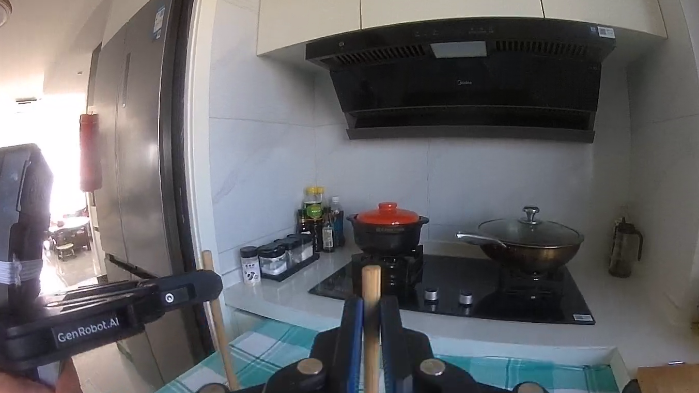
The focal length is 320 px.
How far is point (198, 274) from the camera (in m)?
0.18
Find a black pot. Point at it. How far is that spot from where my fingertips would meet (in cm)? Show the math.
Where the fingertips would meet: pixel (371, 307), depth: about 12.9 cm
Black pot: pixel (389, 240), depth: about 90.9 cm
Ahead = object depth - fingertip depth = 90.9 - 12.9 = 78.0 cm
Right of the fingertips: about 5.8 cm
Down from the fingertips: about 2.4 cm
Total distance = sqrt(ahead^2 + right^2 + down^2) = sqrt(78.0^2 + 5.8^2 + 2.4^2) = 78.3 cm
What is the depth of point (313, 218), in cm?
120.7
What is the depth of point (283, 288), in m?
0.89
